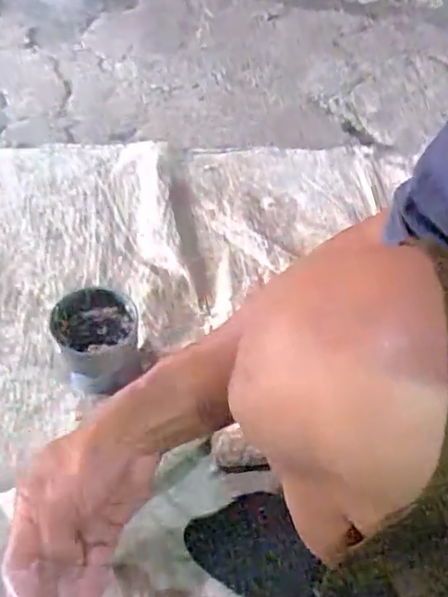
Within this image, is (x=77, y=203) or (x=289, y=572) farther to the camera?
(x=77, y=203)

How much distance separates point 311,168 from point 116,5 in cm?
71.2

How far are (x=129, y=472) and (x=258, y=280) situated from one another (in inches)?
17.76

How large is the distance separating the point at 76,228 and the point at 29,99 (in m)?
0.40

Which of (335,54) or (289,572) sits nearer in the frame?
(289,572)

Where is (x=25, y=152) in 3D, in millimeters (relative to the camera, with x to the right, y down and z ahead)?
(-341, -250, 1046)

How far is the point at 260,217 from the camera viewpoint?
36.37 inches

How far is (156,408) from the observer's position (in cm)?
43.6

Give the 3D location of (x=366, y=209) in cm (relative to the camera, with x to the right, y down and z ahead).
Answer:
(22.1, -13.9, 96.4)

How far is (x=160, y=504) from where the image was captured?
0.64m

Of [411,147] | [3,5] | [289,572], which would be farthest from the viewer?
[3,5]

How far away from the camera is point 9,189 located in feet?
3.20

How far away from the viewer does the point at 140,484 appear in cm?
45.5

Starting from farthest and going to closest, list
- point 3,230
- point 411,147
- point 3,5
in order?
point 3,5, point 411,147, point 3,230

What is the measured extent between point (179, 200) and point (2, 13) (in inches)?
34.82

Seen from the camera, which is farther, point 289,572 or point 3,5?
point 3,5

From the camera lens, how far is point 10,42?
4.370ft

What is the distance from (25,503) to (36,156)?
741 mm

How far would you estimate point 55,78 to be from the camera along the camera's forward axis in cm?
123.1

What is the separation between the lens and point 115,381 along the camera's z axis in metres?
0.73

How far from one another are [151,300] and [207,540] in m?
0.31

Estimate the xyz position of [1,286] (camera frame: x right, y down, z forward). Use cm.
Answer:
(-29.6, -1.7, 82.1)

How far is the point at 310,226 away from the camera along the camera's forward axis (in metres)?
0.93
